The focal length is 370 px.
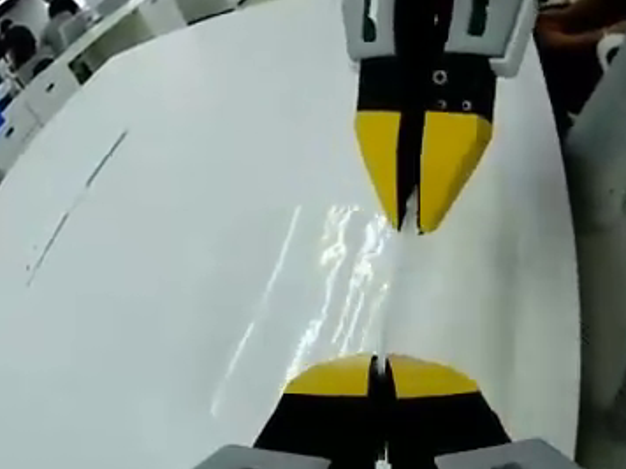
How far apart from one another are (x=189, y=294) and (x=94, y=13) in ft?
15.48

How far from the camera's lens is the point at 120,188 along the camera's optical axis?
436mm

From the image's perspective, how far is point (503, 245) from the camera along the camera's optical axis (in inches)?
8.38

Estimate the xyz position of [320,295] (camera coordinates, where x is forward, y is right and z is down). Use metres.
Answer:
(0.244, 0.005, 0.040)

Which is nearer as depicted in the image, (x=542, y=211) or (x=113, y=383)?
(x=542, y=211)

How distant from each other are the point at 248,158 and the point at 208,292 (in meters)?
0.15

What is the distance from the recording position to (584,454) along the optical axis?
135mm

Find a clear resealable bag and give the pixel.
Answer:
(357, 271)

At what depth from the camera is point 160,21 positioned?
2.80 m

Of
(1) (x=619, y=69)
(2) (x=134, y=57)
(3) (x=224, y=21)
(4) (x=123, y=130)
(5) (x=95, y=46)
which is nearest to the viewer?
(1) (x=619, y=69)

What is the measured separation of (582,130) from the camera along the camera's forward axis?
218 millimetres

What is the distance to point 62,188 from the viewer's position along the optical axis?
52.9 centimetres

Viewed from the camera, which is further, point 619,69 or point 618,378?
point 619,69

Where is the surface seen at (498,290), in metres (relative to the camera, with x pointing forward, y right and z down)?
(0.199, 0.107, 0.036)

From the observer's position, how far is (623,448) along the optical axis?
0.386 feet

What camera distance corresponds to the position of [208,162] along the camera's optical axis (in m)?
0.39

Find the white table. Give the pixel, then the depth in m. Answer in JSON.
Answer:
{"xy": [118, 287], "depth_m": 0.325}

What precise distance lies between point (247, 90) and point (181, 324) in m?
0.32

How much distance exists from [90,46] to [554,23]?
376.4 centimetres
